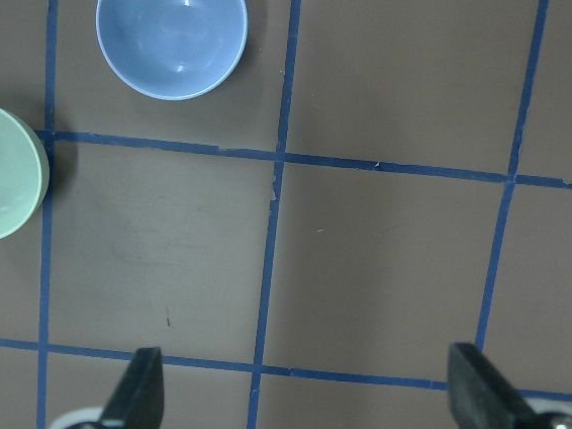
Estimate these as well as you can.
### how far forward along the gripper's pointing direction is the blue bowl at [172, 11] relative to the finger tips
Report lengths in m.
0.318 m or so.

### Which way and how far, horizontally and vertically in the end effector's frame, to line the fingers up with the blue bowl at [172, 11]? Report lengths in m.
The gripper should go 0.105 m left and 0.194 m up.

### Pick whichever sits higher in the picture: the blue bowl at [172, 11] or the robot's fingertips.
In the picture, the blue bowl at [172, 11] appears higher than the robot's fingertips.

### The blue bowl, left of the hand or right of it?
Confirmed: left.

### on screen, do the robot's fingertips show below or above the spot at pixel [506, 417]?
In the frame, the robot's fingertips are above the spot at pixel [506, 417].

